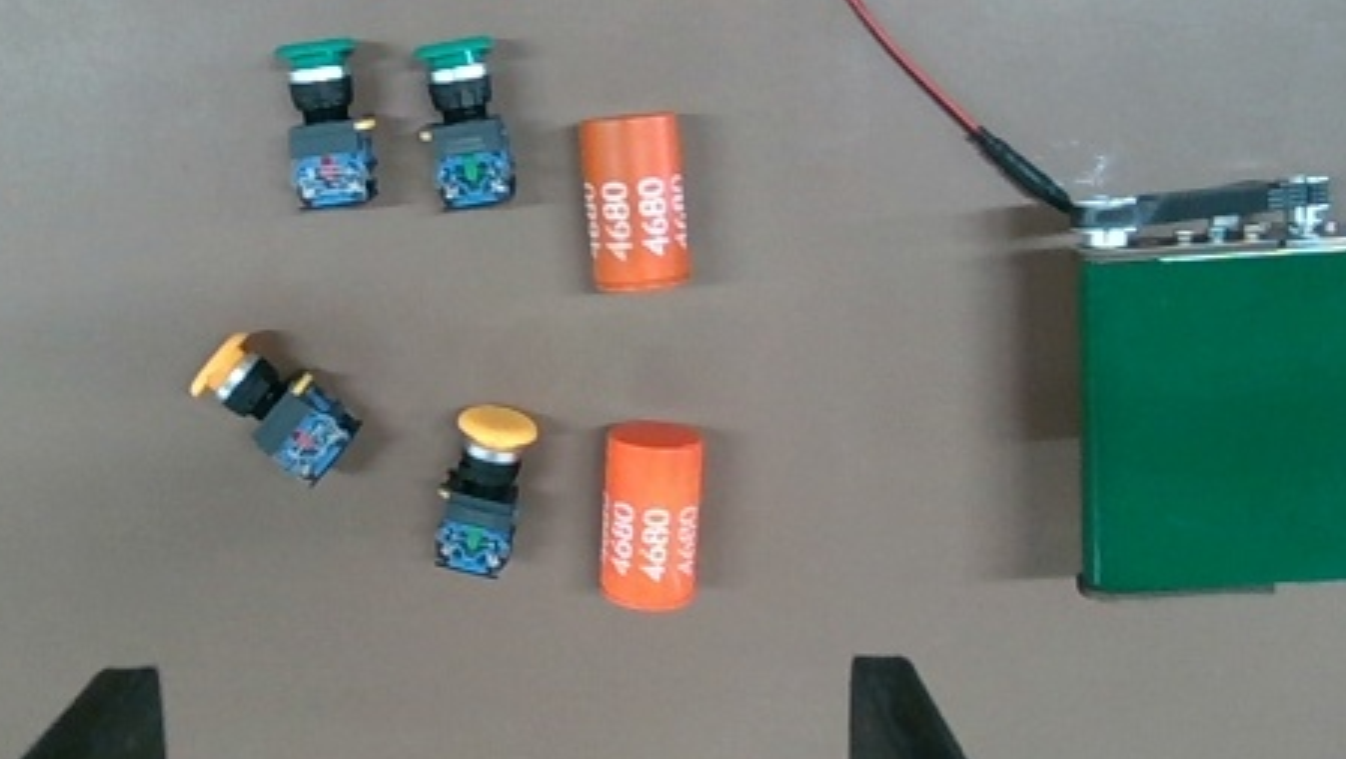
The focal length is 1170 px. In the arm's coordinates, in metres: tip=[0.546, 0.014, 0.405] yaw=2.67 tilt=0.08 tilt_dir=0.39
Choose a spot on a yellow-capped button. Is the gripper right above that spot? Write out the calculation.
Yellow-capped button: at (502, 430)
Spot straight below the gripper: (608, 262)
Offset right in the picture ≈ -0.054 m
Offset up in the picture ≈ -0.083 m
Picture right, in the arm's axes = (cos(yaw), sin(yaw)) = (cos(2.67), sin(2.67)) = (-0.891, 0.454)
Picture up, in the arm's axes = (-sin(yaw), cos(yaw)) = (-0.454, -0.891)
Move = offset right · picture right + offset up · picture up = -0.054 · (-0.891, 0.454) + (-0.083) · (-0.454, -0.891) = (0.086, 0.049) m
New position = tip + move = (0.546, 0.014) + (0.086, 0.049) = (0.632, 0.063) m
Distance to move = √(0.086² + 0.049²) = 0.099 m
Lined up (within 0.02 m)? 0.099 ≥ 0.02, so no
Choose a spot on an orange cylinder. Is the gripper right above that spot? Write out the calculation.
Orange cylinder: at (628, 154)
Spot straight below the gripper: (608, 262)
Offset right in the picture ≈ 0.009 m
Offset up in the picture ≈ 0.050 m
Picture right, in the arm's axes = (cos(yaw), sin(yaw)) = (cos(2.67), sin(2.67)) = (-0.891, 0.454)
Picture up, in the arm's axes = (-sin(yaw), cos(yaw)) = (-0.454, -0.891)
Move = offset right · picture right + offset up · picture up = 0.009 · (-0.891, 0.454) + 0.050 · (-0.454, -0.891) = (-0.031, -0.040) m
New position = tip + move = (0.546, 0.014) + (-0.031, -0.040) = (0.515, -0.026) m
Distance to move = √((-0.031)² + (-0.040)²) = 0.051 m
Lined up (within 0.02 m)? 0.051 ≥ 0.02, so no
